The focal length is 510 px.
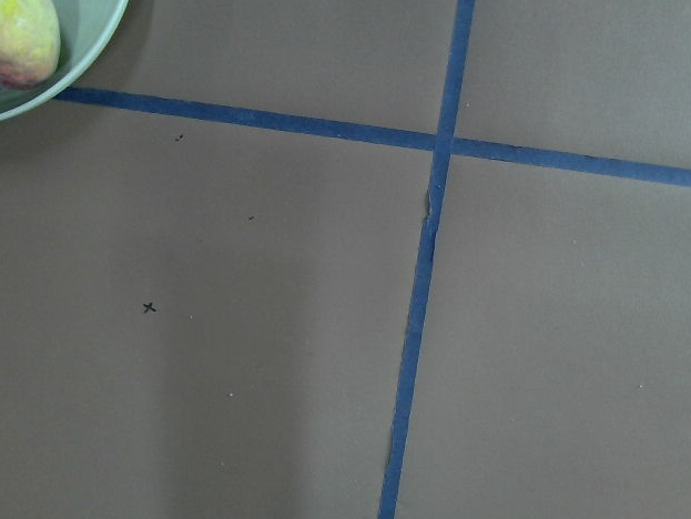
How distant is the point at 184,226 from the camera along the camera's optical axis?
31.9 centimetres

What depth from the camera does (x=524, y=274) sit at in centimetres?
31.6

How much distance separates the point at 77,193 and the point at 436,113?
0.227 metres

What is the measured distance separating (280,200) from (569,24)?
8.00 inches

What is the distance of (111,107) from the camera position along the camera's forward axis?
31.4cm

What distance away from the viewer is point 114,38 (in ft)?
1.020

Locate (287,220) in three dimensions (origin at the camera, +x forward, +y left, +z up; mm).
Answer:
(317, 36, 24)

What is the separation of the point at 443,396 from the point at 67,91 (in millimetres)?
299

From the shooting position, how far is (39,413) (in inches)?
12.96

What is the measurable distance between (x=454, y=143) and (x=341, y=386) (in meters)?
0.166

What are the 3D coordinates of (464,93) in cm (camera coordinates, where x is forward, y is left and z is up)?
(30.9, -7.2, 10.0)

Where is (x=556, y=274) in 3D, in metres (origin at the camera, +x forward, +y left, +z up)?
(0.315, -0.130, -0.009)

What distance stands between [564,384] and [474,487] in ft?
0.285

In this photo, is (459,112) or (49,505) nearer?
(459,112)

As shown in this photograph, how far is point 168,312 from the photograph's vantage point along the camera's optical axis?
0.323 m

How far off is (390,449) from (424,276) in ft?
0.368

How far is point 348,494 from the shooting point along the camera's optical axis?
32.8cm

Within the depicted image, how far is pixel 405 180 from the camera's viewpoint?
0.313 m

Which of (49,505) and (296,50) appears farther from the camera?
(49,505)

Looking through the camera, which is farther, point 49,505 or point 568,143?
point 49,505

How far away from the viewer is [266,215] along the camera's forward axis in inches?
12.48
